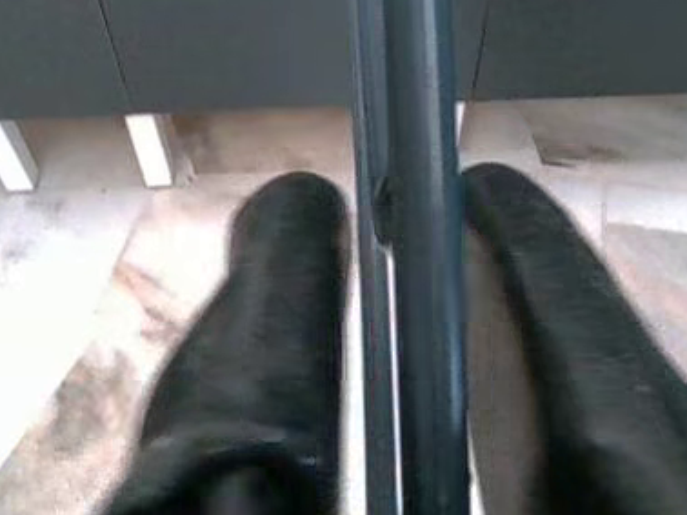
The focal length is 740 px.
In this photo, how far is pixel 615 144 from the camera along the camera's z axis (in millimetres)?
1136

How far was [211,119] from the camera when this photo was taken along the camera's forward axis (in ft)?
3.86

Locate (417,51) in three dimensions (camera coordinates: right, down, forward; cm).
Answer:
(0.7, -2.0, 7.1)

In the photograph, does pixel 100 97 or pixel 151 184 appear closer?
pixel 100 97

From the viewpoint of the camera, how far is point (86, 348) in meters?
0.93

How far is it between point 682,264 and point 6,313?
0.91 m

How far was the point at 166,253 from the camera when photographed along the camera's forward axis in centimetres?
101.8

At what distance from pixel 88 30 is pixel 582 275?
789 millimetres

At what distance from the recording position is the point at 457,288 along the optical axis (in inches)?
2.75

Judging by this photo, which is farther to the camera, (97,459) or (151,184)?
(151,184)

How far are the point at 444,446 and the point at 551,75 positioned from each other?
2.751 ft

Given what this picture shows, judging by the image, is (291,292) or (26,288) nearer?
(291,292)

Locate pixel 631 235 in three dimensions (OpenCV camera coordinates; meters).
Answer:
(0.408, -0.031, 1.027)

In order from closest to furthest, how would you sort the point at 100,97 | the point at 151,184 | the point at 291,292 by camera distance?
the point at 291,292 < the point at 100,97 < the point at 151,184

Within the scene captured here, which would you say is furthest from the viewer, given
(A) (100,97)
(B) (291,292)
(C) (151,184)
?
(C) (151,184)

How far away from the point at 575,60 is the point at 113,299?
2.113ft

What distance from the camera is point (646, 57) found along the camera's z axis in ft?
2.72

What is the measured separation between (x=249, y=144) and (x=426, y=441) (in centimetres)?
110.3

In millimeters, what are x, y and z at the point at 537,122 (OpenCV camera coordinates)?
(308, -213, 1165)

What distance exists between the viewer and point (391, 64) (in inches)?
2.86

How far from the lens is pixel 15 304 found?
97.0 cm

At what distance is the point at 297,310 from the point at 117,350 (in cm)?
91.3

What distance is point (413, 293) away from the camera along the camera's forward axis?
0.07m
